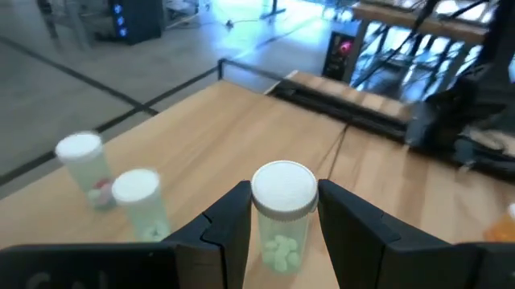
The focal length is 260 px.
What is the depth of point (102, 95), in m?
2.08
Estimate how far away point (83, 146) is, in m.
0.17
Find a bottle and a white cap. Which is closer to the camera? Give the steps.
Bottle: at (500, 233), depth ≈ 36.7 cm
White cap: at (283, 183), depth ≈ 9.8 cm
Comparison: 9.8 < 36.7
Answer: white cap
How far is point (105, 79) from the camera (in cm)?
226.5
